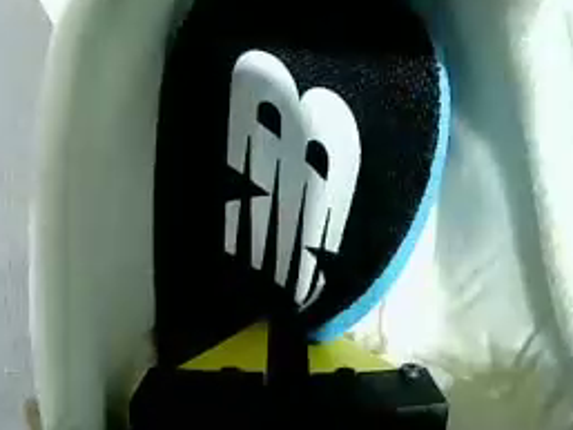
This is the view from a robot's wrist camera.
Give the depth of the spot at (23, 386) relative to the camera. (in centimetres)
14.1 cm
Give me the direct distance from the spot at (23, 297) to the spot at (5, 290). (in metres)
0.007 m
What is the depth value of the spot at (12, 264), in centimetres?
13.6 cm
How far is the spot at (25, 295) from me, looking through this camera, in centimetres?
13.8 cm
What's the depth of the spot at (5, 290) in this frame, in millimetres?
137 mm
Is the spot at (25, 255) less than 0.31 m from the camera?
yes
